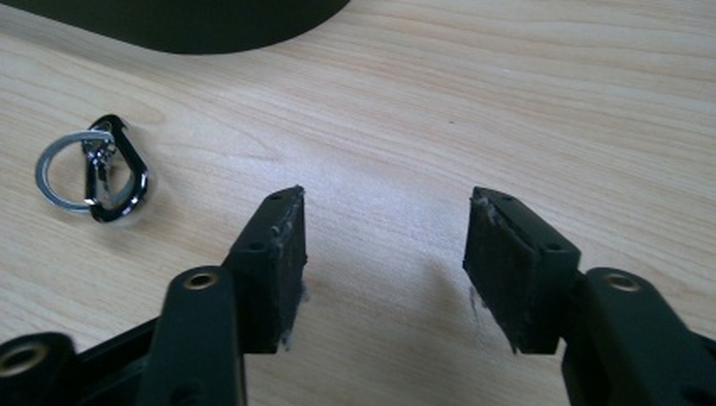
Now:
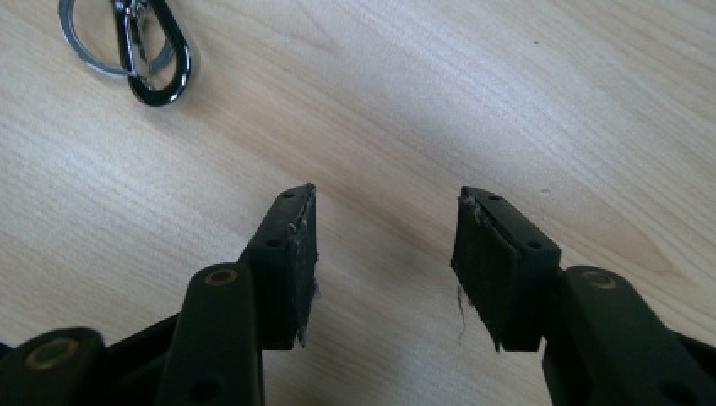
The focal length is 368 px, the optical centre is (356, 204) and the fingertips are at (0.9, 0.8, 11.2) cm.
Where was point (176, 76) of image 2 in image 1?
[131, 192]
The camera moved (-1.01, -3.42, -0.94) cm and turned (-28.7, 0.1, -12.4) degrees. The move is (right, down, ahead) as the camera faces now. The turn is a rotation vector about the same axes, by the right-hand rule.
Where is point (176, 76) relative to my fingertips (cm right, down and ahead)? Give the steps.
Same point in image 1: (131, 192)
Lens distortion: small
Without the rotation = (131, 192) rotated by (28.7, -0.1, 12.4) degrees = (116, -76)
Disparity in y = -76 - 76 = -152 px
Pixels from centre = -76 - 204 = -280 px
Depth = (focal length · move down - pixels from centre · move ahead) / disparity = (368 · (-3.42) - (-280) · (-0.94)) / (-152) = (-1258.56 - 263.2) / (-152) = -1521.76 / (-152) = 10.0 cm
Right of the camera = (x - centre x) · depth / focal length = (176 - 356) · 10.0 / 368 = -4.9 cm
Down from the camera = (y - centre y) · depth / focal length = (76 - 204) · 10.0 / 368 = -3.5 cm
From the fingertips = (right, down, depth) - fingertips = (-4.9, -3.5, 10.0) - (0.9, 0.8, 11.2) = (-5.8, -4.3, -1.2) cm
Between the fingers? no
